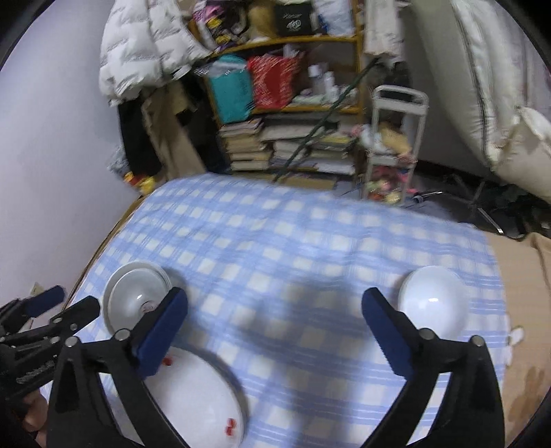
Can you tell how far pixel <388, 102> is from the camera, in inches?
Roughly 20.9 inches.

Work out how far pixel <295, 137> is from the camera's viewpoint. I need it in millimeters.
Roughly 929 millimeters.

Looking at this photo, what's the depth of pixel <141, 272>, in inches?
Roughly 10.8 inches.

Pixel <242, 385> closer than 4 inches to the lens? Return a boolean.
False

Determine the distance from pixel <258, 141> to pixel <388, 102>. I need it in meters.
Roughly 0.640 meters.

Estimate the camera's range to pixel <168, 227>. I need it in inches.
Roughly 16.5 inches.

